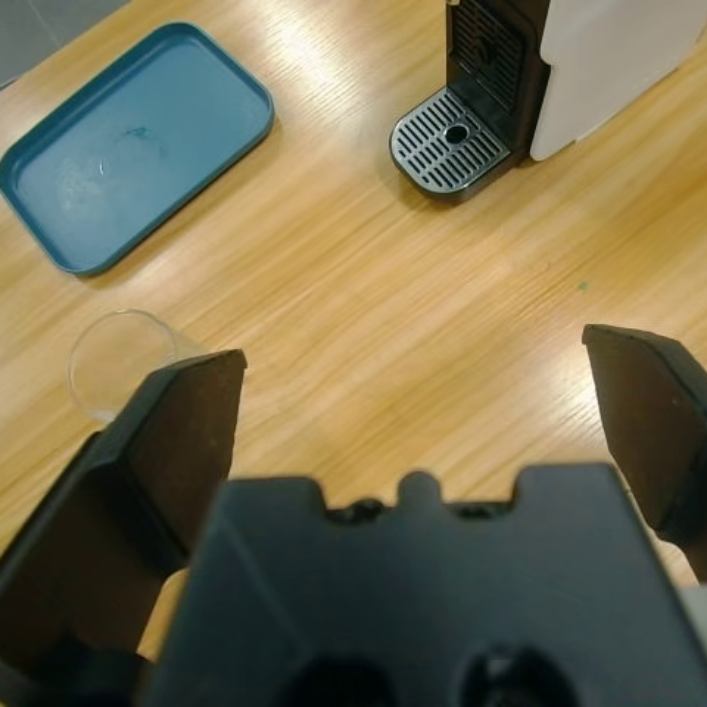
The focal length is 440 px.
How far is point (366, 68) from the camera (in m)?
0.402
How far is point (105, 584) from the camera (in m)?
0.071
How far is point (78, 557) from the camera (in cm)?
6.6
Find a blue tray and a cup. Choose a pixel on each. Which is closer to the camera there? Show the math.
Blue tray: pixel (176, 111), depth ≈ 40.3 cm
Cup: pixel (127, 342), depth ≈ 36.5 cm
Compare the depths: 36.5 < 40.3
Closer: cup
